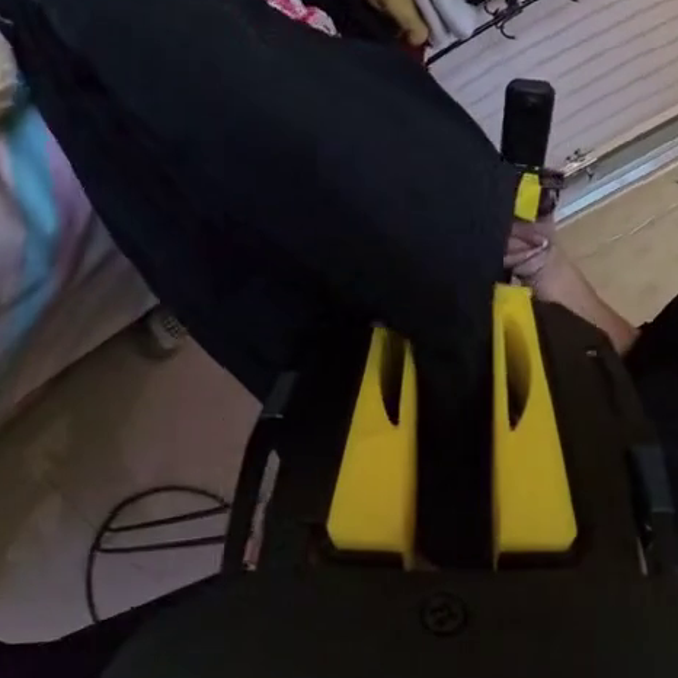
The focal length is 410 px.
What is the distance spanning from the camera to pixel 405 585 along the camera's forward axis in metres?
0.05

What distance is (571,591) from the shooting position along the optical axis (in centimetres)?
4.5

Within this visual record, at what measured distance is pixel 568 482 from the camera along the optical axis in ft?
0.21

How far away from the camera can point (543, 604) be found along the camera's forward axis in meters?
0.04

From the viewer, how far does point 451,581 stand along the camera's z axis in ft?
0.17

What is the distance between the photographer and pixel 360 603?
5.3 centimetres

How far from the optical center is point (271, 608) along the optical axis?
0.06 metres
